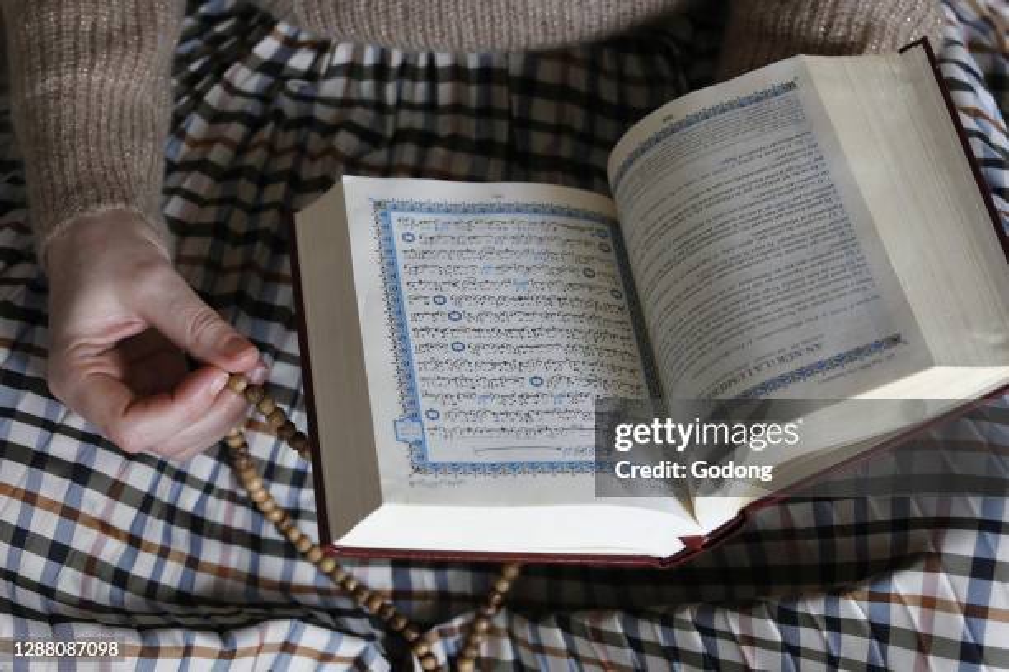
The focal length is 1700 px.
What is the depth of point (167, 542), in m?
0.77
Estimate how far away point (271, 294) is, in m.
0.80
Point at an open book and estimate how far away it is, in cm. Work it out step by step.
Location: (647, 310)
Edges: (310, 424), (983, 191)
Apparent span = √((983 - 310)² + (424 - 191)²) = 712 px
Physical span ≈ 27.5 cm
Distance = focal length × physical span / apparent span = 1700 × 27.5 / 712 = 65.7 cm
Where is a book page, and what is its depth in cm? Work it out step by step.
Location: (757, 247)
Edges: (681, 99), (833, 396)
Apparent span = √((833 - 681)² + (396 - 99)²) = 334 px
Physical span ≈ 12.8 cm
Distance = focal length × physical span / apparent span = 1700 × 12.8 / 334 = 65.1 cm
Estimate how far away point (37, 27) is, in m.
0.80
